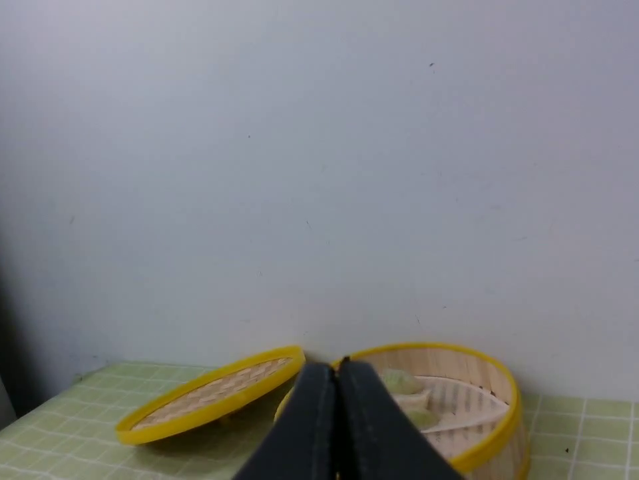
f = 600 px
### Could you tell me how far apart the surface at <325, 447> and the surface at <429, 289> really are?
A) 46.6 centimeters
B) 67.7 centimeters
B) 67.7 centimeters

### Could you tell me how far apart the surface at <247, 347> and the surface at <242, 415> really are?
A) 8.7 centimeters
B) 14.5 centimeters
B) 14.5 centimeters

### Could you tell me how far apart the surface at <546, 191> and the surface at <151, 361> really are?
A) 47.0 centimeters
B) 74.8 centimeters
B) 74.8 centimeters

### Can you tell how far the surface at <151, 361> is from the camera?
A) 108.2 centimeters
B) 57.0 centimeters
A) 108.2 centimeters

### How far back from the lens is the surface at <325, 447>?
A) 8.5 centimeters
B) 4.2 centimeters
A) 8.5 centimeters

